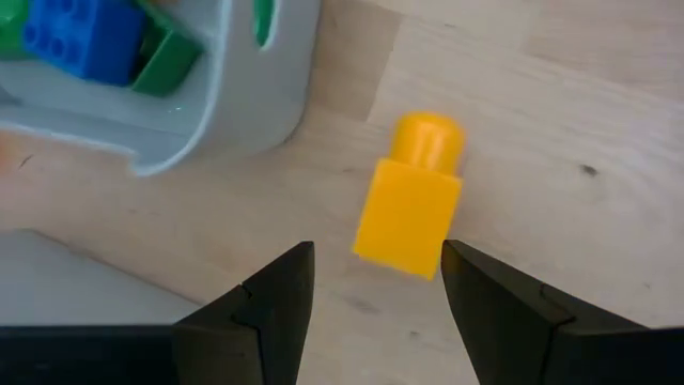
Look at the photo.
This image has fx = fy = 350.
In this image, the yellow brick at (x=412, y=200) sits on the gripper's right.
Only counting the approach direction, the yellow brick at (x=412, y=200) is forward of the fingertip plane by 2.1 centimetres.
